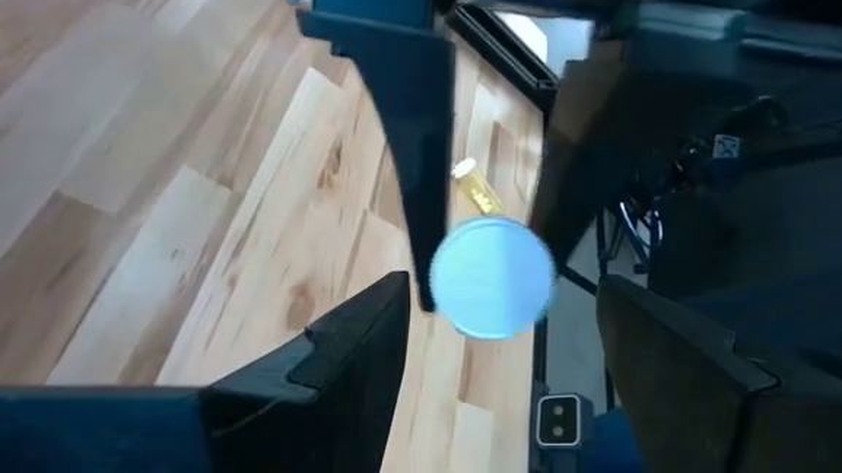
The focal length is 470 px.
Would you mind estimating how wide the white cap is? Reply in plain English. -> The white cap is roughly 26 mm across.
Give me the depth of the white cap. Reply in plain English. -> Measured from the camera, the white cap is 101 mm away.
